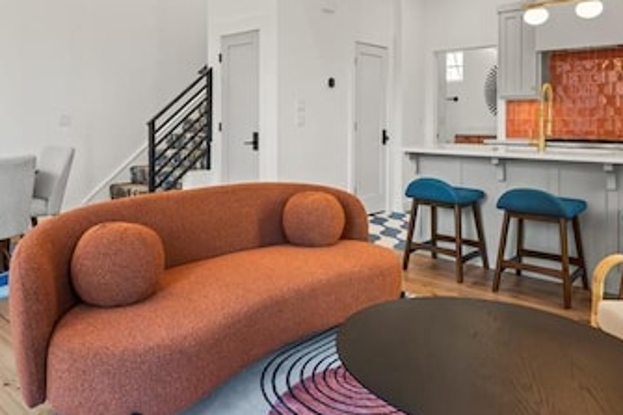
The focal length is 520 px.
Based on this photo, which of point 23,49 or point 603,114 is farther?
point 603,114

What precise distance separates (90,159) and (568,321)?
556 centimetres

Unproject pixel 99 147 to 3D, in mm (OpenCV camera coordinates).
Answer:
(-2650, -748, 6231)

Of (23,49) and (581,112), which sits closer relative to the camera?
(23,49)

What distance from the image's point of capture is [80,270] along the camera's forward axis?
202 centimetres

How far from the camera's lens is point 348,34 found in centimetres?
599

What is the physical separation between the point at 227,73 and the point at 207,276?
3739 mm

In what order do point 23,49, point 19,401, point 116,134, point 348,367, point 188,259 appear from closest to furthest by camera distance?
point 348,367 → point 19,401 → point 188,259 → point 23,49 → point 116,134

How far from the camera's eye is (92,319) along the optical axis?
195cm

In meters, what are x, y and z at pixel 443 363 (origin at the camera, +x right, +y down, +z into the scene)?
(0.39, 0.47, 1.71)

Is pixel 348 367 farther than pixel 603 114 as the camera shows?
No

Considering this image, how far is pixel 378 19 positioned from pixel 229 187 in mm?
4242

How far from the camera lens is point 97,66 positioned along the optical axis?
19.8 ft

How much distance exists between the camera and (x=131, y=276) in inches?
81.0

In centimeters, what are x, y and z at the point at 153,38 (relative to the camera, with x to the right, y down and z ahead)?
(-211, -225, 659)

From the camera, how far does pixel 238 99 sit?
222 inches

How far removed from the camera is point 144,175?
6515 mm

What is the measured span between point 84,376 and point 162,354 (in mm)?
269

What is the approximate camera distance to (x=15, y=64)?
526 centimetres

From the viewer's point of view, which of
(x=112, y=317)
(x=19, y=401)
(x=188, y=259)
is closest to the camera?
(x=112, y=317)

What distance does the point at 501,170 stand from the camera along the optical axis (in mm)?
4376

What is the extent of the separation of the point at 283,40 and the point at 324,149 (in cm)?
132

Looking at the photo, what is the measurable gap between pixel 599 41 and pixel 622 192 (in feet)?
8.22
